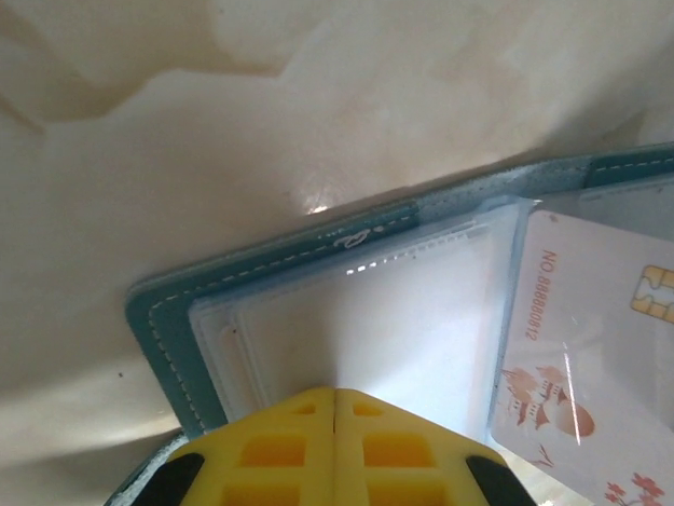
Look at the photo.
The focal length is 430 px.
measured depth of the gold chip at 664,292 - 0.077 metres
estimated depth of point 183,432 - 0.090 metres
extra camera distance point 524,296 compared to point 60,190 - 0.040 metres
